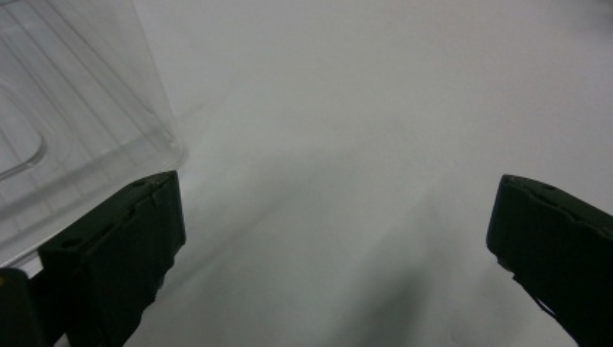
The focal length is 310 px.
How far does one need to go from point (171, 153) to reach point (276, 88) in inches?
2.36

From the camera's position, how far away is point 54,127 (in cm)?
12.9

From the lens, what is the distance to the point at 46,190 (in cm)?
11.5

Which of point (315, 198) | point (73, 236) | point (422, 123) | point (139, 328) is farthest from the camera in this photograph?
point (422, 123)

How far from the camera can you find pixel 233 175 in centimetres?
12.7

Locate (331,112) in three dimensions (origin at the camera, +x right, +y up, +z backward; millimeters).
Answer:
(13, 30, -152)

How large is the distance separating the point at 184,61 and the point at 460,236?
152 mm

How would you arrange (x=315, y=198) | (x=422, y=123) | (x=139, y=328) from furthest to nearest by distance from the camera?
(x=422, y=123) → (x=315, y=198) → (x=139, y=328)

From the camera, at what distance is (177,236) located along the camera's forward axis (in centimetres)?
8.5

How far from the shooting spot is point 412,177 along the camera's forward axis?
13.8cm

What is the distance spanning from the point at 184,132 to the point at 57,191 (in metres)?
0.051

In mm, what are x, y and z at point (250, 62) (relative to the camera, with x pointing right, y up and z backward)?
(-28, 58, -163)

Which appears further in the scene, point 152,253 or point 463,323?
point 463,323

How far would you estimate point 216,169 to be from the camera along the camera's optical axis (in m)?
0.128

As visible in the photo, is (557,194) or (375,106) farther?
(375,106)

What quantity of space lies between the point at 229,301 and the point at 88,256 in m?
0.057

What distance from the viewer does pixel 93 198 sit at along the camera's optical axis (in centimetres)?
11.5

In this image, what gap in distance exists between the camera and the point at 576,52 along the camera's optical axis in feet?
0.675

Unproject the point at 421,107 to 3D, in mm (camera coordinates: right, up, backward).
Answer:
(60, 34, -161)

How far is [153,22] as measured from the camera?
171mm

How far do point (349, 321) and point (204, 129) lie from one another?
9.7 centimetres

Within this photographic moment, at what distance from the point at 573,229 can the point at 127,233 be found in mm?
93

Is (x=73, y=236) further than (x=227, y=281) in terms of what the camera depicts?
No
